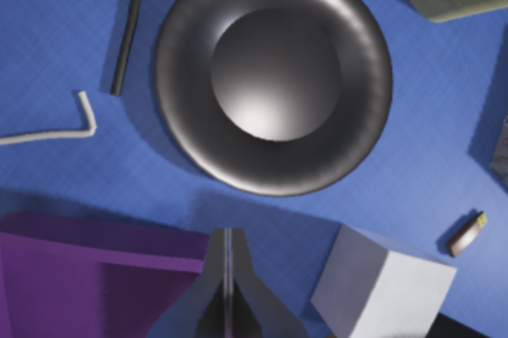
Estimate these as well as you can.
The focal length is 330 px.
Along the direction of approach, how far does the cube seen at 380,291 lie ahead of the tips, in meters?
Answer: 0.033 meters
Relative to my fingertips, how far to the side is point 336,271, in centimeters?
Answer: 7.1 centimeters to the right
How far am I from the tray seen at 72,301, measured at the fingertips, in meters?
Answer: 0.151 meters
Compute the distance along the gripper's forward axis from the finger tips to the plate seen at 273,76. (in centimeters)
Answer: 10.5 centimeters
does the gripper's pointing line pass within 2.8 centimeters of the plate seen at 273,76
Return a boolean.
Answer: false
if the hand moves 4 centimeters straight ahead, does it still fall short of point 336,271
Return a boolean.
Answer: true
